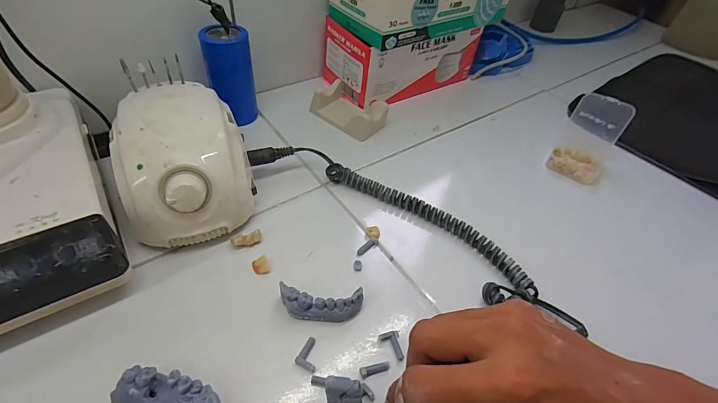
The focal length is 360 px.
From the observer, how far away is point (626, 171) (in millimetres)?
477

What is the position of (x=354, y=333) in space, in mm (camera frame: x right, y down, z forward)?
(-4, 100, 276)

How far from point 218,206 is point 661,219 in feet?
1.743

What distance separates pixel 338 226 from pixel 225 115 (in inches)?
5.72

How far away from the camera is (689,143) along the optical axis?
1.534 ft

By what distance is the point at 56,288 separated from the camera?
0.769 ft

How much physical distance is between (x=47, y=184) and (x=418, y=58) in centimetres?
39.8

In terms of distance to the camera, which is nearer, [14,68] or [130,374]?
[130,374]

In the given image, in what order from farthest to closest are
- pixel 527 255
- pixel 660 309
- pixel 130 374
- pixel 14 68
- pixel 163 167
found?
pixel 527 255 → pixel 660 309 → pixel 14 68 → pixel 163 167 → pixel 130 374

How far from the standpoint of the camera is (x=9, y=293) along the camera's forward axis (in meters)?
0.222

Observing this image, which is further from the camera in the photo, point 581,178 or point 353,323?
point 581,178

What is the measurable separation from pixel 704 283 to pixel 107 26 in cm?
76.9

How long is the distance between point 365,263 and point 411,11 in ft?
0.889

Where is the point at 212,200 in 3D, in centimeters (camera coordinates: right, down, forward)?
(-12.0, -0.1, 29.5)

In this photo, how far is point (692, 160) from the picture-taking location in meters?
0.444

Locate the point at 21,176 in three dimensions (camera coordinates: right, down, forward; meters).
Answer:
(-0.247, -0.018, 0.261)

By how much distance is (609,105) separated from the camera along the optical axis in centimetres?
41.0

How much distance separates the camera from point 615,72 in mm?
588

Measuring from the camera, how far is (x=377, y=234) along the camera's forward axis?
1.099 feet

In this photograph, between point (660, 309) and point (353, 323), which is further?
point (660, 309)

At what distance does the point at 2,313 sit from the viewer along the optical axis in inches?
8.83

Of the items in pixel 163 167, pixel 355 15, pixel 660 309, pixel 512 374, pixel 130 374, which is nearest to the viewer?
pixel 512 374

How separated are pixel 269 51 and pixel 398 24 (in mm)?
228
